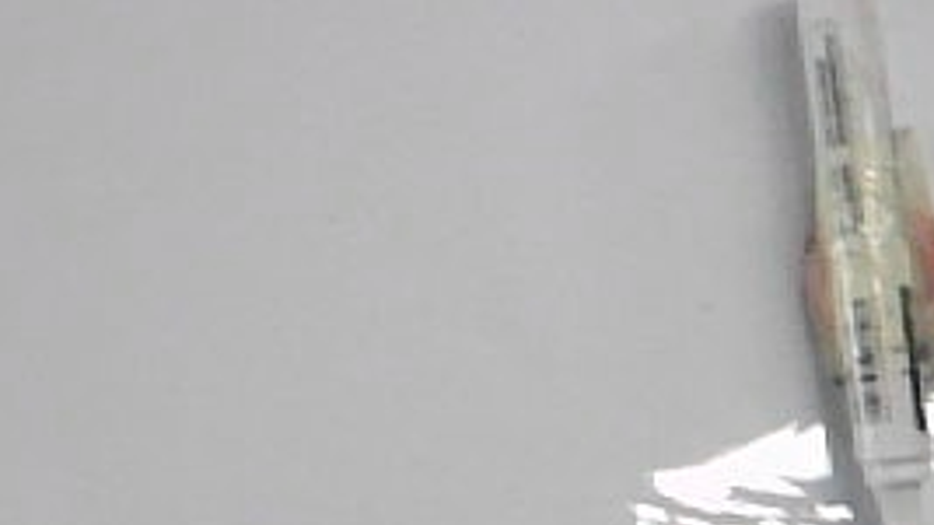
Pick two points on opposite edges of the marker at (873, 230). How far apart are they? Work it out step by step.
Physical span: about 1.8 cm
Edges: (815, 235), (906, 228)
Span in pixels = sqrt((906 - 815)^2 + (235 - 228)^2) = 91 px
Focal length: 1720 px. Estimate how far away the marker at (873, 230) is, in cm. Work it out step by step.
Distance = focal length * physical span / span in pixels = 1720 * 1.8 / 91 = 34.0 cm
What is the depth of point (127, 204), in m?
0.348
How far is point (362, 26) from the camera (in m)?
0.351
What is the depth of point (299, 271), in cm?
34.8
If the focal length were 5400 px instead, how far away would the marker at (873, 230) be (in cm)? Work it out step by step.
Distance = focal length * physical span / span in pixels = 5400 * 1.8 / 91 = 106.8 cm
